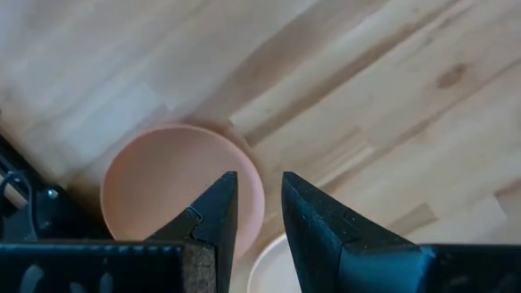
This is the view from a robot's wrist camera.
Input: How far would my fingertips travel in a straight line to get to the peach-pink plate seen at (169, 164)?
Output: ~24.4 cm
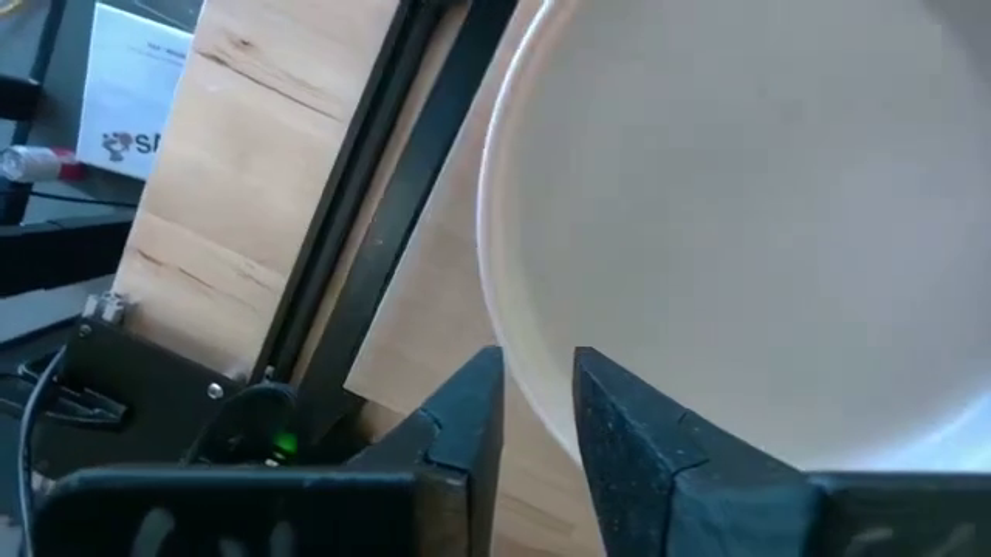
Input: How far would my fingertips travel in a straight line to get to the white plate seen at (734, 200)?
Output: ~10.1 cm
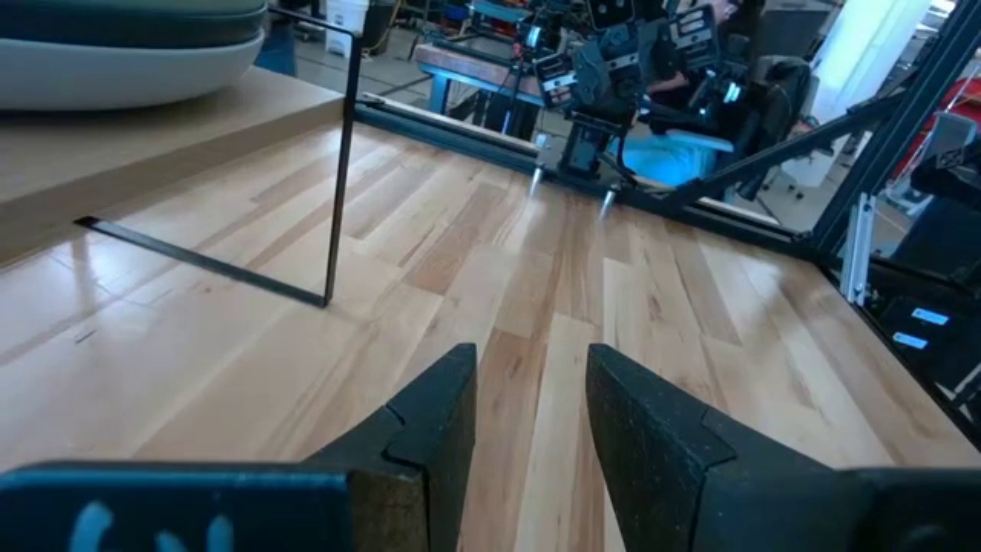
Input: How far would my fingertips travel in a straight line to get to the black frame bar seen at (304, 296)?
Output: ~28.0 cm
